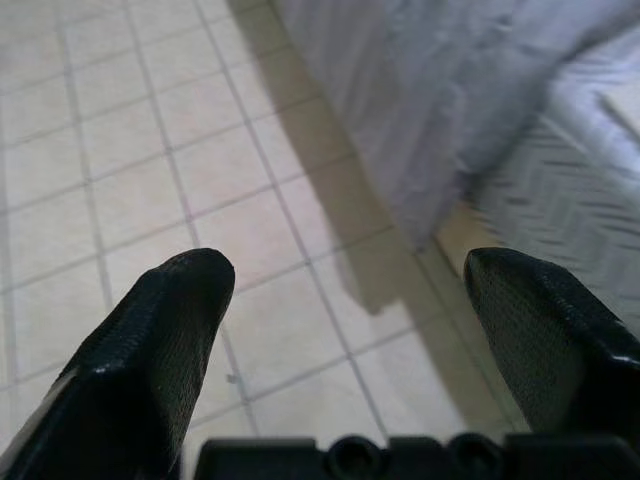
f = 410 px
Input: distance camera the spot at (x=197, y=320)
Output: It's 77 mm away.
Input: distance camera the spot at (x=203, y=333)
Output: It's 84 mm away.
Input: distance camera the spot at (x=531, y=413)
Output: It's 74 mm away.
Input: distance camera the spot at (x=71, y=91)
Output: It's 813 mm away.
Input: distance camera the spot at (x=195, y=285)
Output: It's 79 mm away.
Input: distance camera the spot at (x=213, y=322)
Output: It's 92 mm away.
